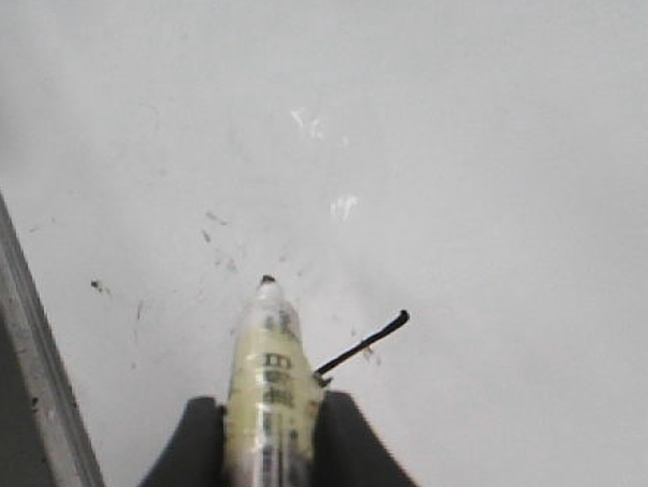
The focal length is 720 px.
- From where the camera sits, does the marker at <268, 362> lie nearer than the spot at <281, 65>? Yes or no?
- yes
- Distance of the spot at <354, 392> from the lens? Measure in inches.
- Approximately 9.6 inches.
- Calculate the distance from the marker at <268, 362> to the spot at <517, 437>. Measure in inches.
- 5.1 inches or so.
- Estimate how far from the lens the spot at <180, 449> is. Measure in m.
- The spot at <180, 449> sits about 0.092 metres away.
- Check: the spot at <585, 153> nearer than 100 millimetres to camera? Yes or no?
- no
